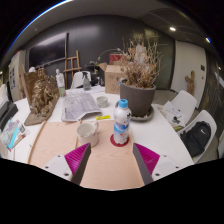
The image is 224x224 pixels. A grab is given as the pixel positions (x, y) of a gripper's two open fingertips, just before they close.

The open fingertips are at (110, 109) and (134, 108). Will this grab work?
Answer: Yes

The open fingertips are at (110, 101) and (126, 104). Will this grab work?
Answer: No

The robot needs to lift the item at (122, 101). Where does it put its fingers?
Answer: [[112, 107], [132, 112]]

